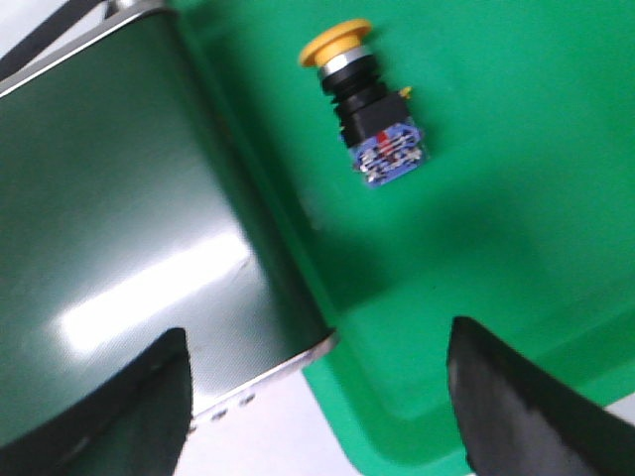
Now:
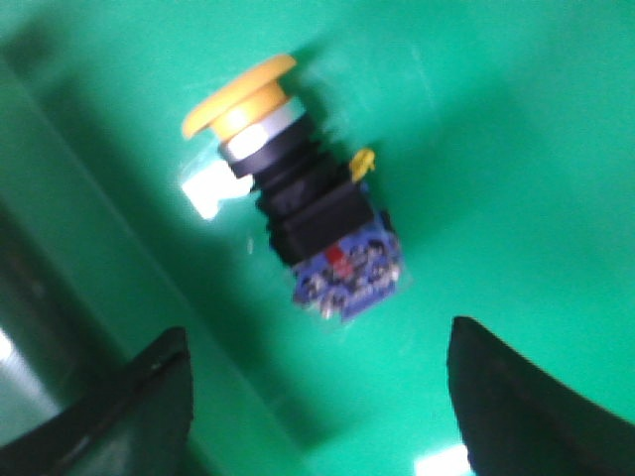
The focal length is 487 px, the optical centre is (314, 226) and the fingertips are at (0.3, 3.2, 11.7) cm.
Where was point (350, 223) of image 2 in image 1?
[393, 119]
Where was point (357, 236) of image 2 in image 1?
[397, 127]
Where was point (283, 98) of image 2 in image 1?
[359, 44]
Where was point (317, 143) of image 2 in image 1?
[377, 76]
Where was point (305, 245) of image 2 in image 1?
[363, 130]
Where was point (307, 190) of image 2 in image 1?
[369, 96]
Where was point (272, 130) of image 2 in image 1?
[350, 58]
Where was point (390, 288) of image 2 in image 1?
[414, 164]
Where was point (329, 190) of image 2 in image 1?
[382, 98]
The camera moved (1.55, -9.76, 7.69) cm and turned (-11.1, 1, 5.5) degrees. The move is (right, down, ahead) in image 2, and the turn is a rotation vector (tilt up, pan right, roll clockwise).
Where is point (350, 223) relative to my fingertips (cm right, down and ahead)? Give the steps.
Same point in image 1: (393, 119)
Lens distortion: small
With the camera's turn undone = (393, 119) rotated by (11.1, -1, -5.5) degrees = (373, 8)
Shift in y = 8 - 223 = -215 px
Pixels from centre = 8 - 226 = -218 px
Depth = (focal length * move down - pixels from centre * move ahead) / shift = (487 * (-9.76) - (-218) * 7.69) / (-215) = (-4753.12 - (-1676.42)) / (-215) = -3076.7 / (-215) = 14.3 cm
Right of the camera = (x - centre x) * depth / focal length = (350 - 314) * 14.3 / 487 = 1.1 cm
Down from the camera = (y - centre y) * depth / focal length = (223 - 226) * 14.3 / 487 = -0.1 cm
From the fingertips = (right, down, depth) - fingertips = (1.1, -0.1, 14.3) - (0.3, 3.2, 11.7) = (0.8, -3.3, 2.6) cm
If I closed now, would that point be between the fingertips? no
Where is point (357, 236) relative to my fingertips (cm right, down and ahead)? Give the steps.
Same point in image 1: (397, 127)
Lens distortion: small
With the camera's turn undone = (397, 127) rotated by (11.1, -1, -5.5) degrees = (378, 16)
Shift in y = 16 - 236 = -220 px
Pixels from centre = 16 - 226 = -210 px
Depth = (focal length * move down - pixels from centre * move ahead) / shift = (487 * (-9.76) - (-210) * 7.69) / (-220) = (-4753.12 - (-1614.9)) / (-220) = -3138.22 / (-220) = 14.3 cm
Right of the camera = (x - centre x) * depth / focal length = (357 - 314) * 14.3 / 487 = 1.3 cm
Down from the camera = (y - centre y) * depth / focal length = (236 - 226) * 14.3 / 487 = 0.3 cm
From the fingertips = (right, down, depth) - fingertips = (1.3, 0.3, 14.3) - (0.3, 3.2, 11.7) = (1.0, -2.9, 2.6) cm
If I closed now, would that point be between the fingertips? no
